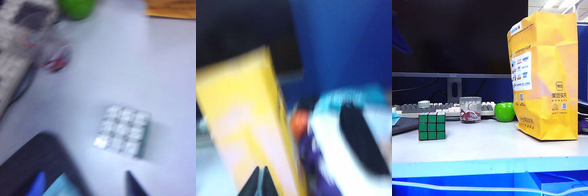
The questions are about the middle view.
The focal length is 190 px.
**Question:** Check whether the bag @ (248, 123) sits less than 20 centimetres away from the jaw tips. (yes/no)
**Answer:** Yes

